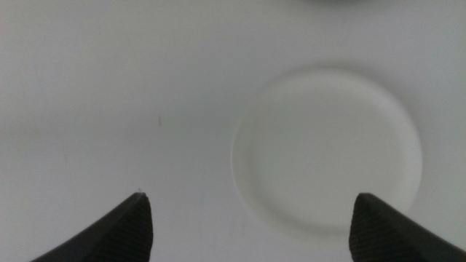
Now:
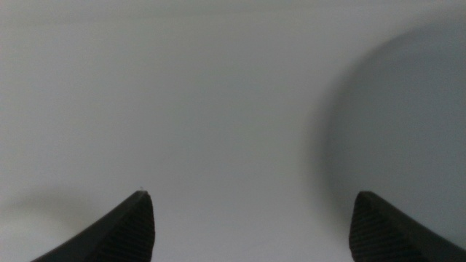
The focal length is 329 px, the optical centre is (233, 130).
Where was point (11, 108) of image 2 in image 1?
out of view
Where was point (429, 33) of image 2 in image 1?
out of view
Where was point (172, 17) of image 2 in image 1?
out of view
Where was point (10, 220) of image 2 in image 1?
[37, 12]
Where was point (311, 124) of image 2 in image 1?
out of view
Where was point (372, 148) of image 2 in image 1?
out of view
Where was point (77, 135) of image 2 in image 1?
out of view
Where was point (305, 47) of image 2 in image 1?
out of view
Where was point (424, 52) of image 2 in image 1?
out of view
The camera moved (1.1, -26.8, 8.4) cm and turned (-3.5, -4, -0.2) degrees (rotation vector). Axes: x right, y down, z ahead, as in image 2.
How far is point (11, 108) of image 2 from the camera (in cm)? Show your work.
Match in image 1: out of view, so can't triangulate
Depth by eye ≈ 35.8 cm
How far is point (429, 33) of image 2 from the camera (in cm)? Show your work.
Match in image 1: out of view, so can't triangulate
Depth by eye ≈ 27.7 cm
